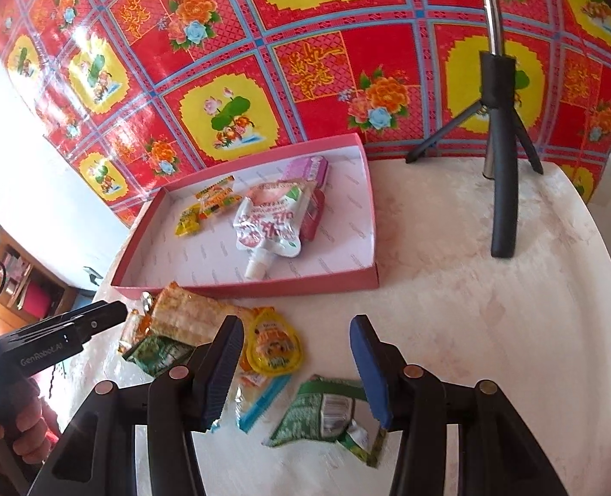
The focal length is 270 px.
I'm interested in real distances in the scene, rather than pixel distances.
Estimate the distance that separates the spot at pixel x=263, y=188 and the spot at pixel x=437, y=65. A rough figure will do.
Approximately 206 millimeters

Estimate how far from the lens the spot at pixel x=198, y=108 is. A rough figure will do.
Approximately 253 millimeters

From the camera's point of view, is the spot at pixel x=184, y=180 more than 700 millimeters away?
No

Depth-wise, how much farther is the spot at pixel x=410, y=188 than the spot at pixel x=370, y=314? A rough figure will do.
Approximately 60 millimeters

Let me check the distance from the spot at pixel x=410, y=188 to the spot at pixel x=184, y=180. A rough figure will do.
Approximately 282 millimeters

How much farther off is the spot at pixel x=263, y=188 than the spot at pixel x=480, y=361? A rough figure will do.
Approximately 115 millimeters

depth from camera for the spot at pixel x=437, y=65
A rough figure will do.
Approximately 174 millimeters

